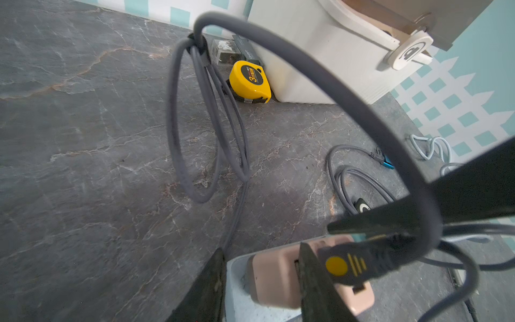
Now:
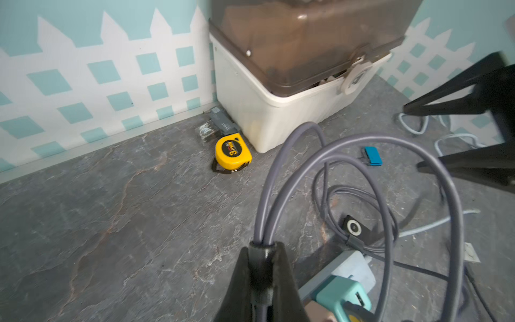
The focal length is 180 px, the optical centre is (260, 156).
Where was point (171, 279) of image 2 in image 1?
[129, 182]
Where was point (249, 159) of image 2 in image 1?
[268, 97]
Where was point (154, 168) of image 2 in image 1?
[149, 55]
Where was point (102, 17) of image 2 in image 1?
out of view
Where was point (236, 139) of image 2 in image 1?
[258, 70]
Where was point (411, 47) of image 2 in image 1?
[432, 81]
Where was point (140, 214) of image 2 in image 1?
[111, 90]
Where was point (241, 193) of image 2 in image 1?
[249, 128]
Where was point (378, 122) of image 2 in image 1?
hidden
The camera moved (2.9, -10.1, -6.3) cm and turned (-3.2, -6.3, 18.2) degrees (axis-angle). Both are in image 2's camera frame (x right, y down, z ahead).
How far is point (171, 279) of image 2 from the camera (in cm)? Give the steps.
In image 1: (129, 182)
Lens distortion: small, but non-square pixels can throw off triangulation
Depth by eye ≈ 22.2 cm
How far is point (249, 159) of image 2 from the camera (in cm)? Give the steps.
In image 1: (268, 97)
Lens distortion: small
Corrected for the turn = (268, 97) rotated by (3.2, 6.3, -18.2) degrees = (267, 83)
Parallax in y = 83 - 159 = -76 px
Pixels from centre = 83 - 156 = -73 px
Depth = (focal length · move down - pixels from centre · move ahead) / parallax = (180 · (-10.1) - (-73) · (-6.3)) / (-76) = (-1818 - 459.9) / (-76) = -2277.9 / (-76) = 30.0 cm
